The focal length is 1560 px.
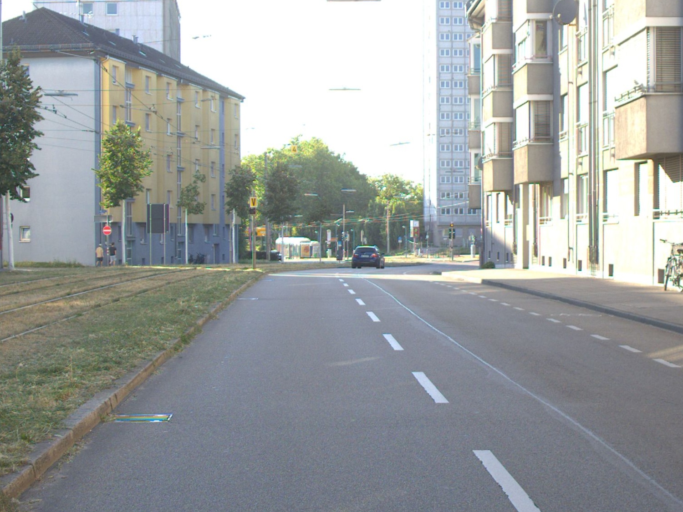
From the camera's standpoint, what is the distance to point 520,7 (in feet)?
206

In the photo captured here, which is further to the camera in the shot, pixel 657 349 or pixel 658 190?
pixel 658 190

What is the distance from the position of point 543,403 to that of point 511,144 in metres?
50.0

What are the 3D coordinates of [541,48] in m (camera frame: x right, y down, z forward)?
(6.80, -7.01, 53.11)

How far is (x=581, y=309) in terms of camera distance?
29065mm

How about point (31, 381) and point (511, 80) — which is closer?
point (31, 381)

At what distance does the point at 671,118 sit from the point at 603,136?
11407 mm

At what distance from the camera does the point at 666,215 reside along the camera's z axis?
37.0m

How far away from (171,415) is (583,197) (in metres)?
37.3

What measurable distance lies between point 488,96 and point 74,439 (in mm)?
68889

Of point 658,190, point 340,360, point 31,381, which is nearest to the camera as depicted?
point 31,381

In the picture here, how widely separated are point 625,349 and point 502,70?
4571cm

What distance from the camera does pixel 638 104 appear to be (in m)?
35.8

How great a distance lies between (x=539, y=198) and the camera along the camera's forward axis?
6041 cm

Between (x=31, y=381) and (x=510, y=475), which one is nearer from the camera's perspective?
(x=510, y=475)

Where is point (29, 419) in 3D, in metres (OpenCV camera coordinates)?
(-2.23, 1.16, 11.17)

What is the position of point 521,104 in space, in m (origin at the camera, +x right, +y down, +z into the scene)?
(7.26, -6.07, 62.87)

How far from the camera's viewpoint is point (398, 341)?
826 inches

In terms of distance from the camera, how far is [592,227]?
47618 millimetres

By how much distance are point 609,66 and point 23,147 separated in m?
22.6

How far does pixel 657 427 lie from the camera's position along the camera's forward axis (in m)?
11.9

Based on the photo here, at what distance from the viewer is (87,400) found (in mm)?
13025

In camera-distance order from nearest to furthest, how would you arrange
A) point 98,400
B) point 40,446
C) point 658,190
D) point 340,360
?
1. point 40,446
2. point 98,400
3. point 340,360
4. point 658,190
